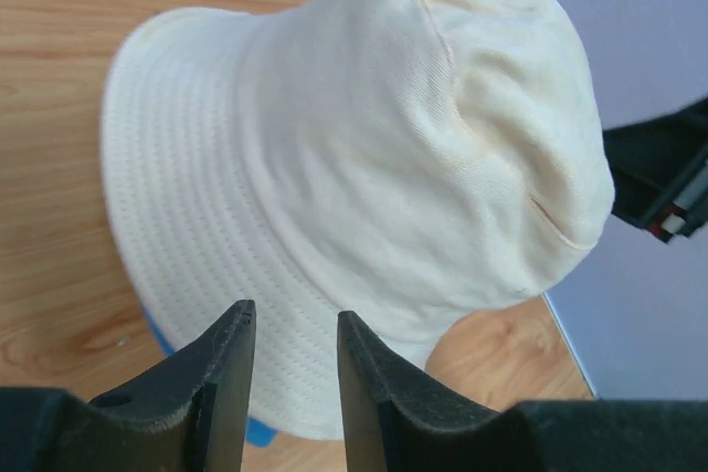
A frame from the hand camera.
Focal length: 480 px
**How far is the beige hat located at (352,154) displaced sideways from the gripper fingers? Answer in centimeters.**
right: 2.0 centimeters

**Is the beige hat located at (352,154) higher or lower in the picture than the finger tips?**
higher

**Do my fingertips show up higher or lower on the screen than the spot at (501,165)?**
lower

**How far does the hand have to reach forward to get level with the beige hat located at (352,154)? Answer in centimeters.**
6.2 centimeters

